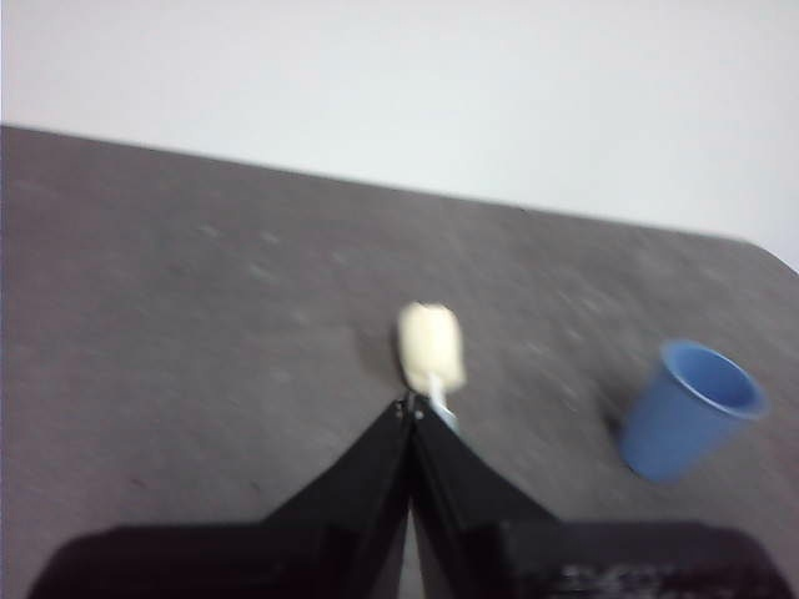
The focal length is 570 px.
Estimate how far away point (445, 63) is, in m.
0.74
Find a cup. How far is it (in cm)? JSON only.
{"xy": [689, 409], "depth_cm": 43.4}
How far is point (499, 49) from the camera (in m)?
0.75
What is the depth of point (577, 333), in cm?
66.0
